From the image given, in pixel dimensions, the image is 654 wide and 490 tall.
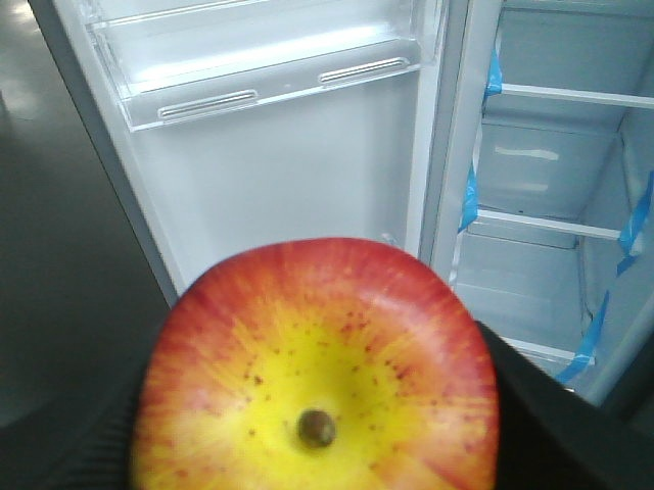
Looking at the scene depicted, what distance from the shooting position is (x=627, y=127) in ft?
3.210

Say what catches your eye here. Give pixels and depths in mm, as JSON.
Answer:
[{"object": "red apple", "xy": [318, 379], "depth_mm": 91}]

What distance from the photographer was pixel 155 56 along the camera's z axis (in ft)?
1.359

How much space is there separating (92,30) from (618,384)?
922 mm

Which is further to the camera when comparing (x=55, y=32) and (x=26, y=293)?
(x=26, y=293)

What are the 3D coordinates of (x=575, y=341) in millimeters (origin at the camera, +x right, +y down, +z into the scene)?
(502, 232, 1029)

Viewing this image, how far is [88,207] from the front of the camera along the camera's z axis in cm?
193.7

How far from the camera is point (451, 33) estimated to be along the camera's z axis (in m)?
0.522

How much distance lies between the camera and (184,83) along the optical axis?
41.7cm

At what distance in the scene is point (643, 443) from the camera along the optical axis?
7.1cm

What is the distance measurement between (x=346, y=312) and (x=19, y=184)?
2399 mm

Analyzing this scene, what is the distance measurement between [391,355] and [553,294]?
128.8 centimetres

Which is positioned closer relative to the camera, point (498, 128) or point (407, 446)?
point (407, 446)

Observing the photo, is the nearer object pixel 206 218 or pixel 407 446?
pixel 407 446

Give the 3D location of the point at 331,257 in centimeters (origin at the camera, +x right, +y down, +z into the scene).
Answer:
(0.1, 0.6, 9.6)

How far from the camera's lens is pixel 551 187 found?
1.160 metres

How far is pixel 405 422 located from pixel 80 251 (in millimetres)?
1896

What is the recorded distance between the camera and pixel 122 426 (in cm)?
8.1
